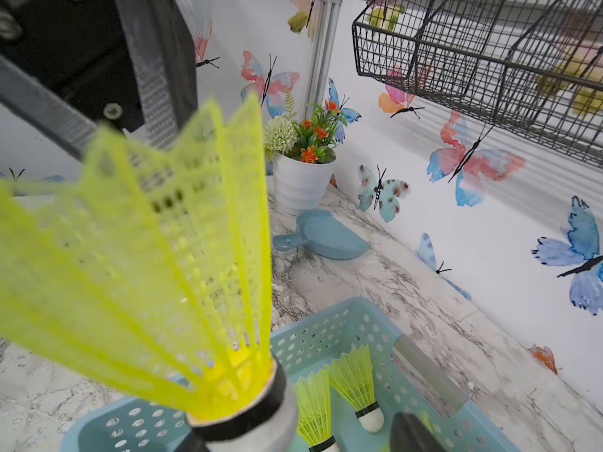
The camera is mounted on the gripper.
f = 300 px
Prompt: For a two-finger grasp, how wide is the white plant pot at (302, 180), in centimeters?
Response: About 10.3 centimeters.

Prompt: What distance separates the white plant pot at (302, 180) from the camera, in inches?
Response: About 22.4 inches.

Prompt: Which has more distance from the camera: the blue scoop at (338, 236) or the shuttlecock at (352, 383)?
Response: The blue scoop.

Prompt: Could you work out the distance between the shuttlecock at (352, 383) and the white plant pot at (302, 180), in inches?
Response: About 14.4 inches.

